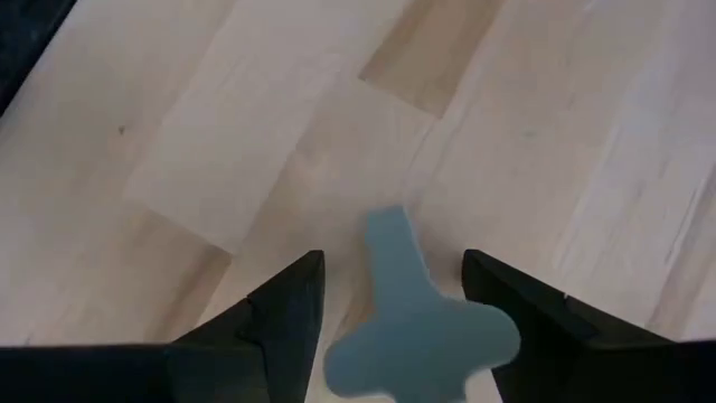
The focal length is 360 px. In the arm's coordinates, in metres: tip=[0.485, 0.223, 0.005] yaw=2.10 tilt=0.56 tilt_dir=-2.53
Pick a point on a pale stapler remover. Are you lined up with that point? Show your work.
Pale stapler remover: pixel (408, 319)
Where the gripper would land: (400, 263)
Offset right in the picture ≈ 0.000 m
Offset up in the picture ≈ -0.013 m
Picture right, in the arm's axes = (cos(yaw), sin(yaw)) = (cos(2.10), sin(2.10)) = (-0.505, 0.863)
Picture up, in the arm's axes = (-sin(yaw), cos(yaw)) = (-0.863, -0.505)
Move = offset right × picture right + offset up × picture up = 0.000 × (-0.505, 0.863) + (-0.013) × (-0.863, -0.505) = (0.011, 0.007) m
Target = tip + move = (0.485, 0.223) + (0.011, 0.007) = (0.496, 0.230) m
Length of the move = √(0.011² + 0.007²) = 0.013 m
Lined up (within 0.02 m)? 0.013 < 0.02, so yes
